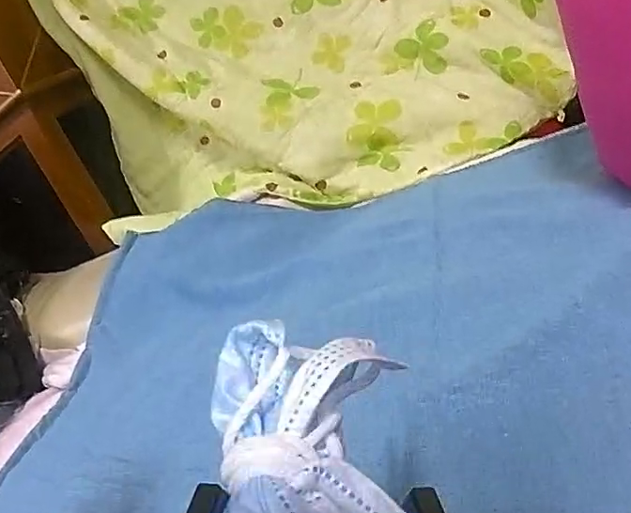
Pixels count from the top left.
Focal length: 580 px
1. Would pixel <582, 303> be farther from the viewpoint than pixel <223, 270>? (Y/N)
N
2. Is pixel <32, 255> more than 70 cm from where the picture was taken? (Y/N)
Y
3. Pixel <364, 411> is how far from the camera (cm)?
37.8 cm
